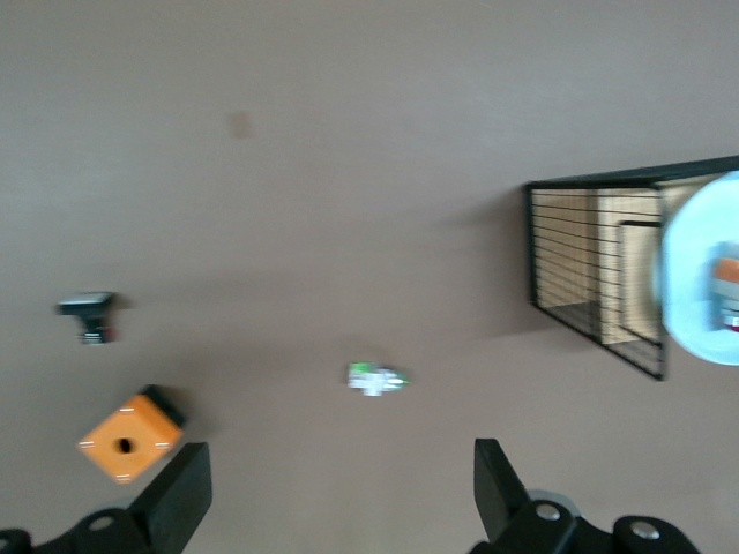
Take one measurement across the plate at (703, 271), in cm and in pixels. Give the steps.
True span ≈ 15.3 cm
Edges: (700, 189), (700, 358)
Span in pixels = 358 − 189 = 169 px
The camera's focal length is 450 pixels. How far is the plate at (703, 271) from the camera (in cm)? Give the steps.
Depth = focal length × true span ÷ span in pixels = 450 × 15.3 ÷ 169 = 40.7 cm
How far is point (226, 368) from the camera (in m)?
0.570
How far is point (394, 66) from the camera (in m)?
0.508
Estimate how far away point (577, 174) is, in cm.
54.6
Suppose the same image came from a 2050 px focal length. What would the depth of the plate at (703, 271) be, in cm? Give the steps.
Depth = focal length × true span ÷ span in pixels = 2050 × 15.3 ÷ 169 = 185.6 cm
